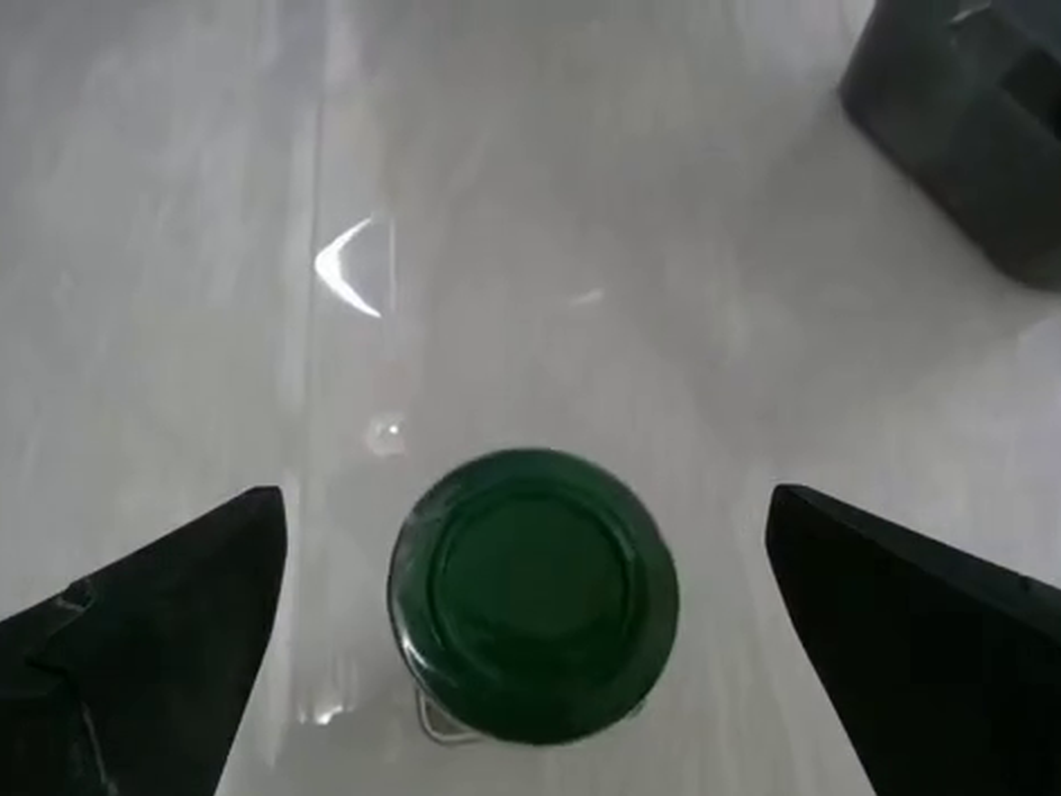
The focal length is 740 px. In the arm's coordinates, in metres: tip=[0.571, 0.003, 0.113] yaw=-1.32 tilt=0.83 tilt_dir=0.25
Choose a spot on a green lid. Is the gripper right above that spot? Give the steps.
Green lid: at (531, 565)
Spot straight below the gripper: (546, 533)
Offset right in the picture ≈ -0.002 m
Offset up in the picture ≈ -0.005 m
Picture right, in the arm's axes = (cos(yaw), sin(yaw)) = (cos(-1.32), sin(-1.32)) = (0.248, -0.969)
Picture up, in the arm's axes = (-sin(yaw), cos(yaw)) = (0.969, 0.248)
Move = offset right * picture right + offset up * picture up = -0.002 * (0.248, -0.969) + (-0.005) * (0.969, 0.248) = (-0.005, 0.001) m
Target = tip + move = (0.571, 0.003) + (-0.005, 0.001) = (0.566, 0.004) m
Length of the move = sqrt((-0.005)^2 + 0.001^2) = 0.005 m
Lined up (within 0.02 m)? 0.005 < 0.02, so yes
